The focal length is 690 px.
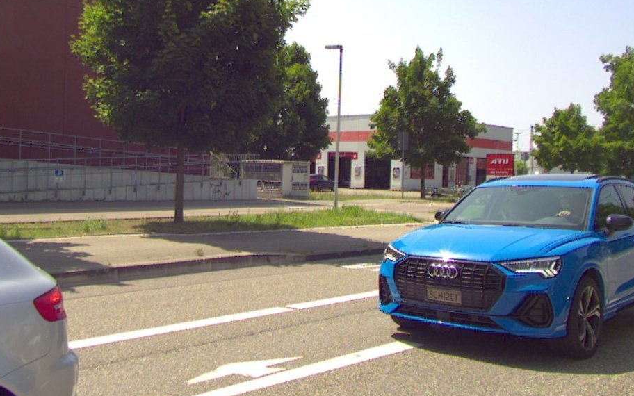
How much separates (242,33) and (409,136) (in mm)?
23580

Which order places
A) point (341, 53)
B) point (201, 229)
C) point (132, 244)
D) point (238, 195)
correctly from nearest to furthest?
point (132, 244) < point (201, 229) < point (341, 53) < point (238, 195)

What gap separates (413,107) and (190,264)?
3179cm

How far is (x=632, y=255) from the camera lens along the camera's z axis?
24.8ft

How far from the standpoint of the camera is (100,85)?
49.8 ft

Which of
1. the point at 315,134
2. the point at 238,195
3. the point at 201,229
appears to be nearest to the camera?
the point at 201,229

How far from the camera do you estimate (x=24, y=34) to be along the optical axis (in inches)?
1004

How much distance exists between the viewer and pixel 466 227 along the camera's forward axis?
23.4 ft

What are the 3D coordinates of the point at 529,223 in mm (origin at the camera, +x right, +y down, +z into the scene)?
(2014, 234, 7234)

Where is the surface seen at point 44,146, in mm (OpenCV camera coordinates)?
(-10944, -2001, 26450)

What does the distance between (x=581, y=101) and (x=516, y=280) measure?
190ft

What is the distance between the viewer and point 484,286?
6241mm

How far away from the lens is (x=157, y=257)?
11365 mm

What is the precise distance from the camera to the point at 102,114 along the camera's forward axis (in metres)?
16.1

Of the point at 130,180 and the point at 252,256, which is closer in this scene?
the point at 252,256

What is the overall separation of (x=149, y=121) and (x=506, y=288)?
11.3m

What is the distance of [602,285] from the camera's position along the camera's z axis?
668cm

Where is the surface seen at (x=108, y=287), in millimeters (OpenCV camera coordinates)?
(-2937, 1237, 9435)

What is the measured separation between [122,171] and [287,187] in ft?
29.3

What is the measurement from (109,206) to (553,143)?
45202 mm

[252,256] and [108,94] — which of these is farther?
[108,94]

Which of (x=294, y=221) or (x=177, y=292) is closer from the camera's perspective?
(x=177, y=292)

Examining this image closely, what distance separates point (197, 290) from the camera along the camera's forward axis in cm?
938
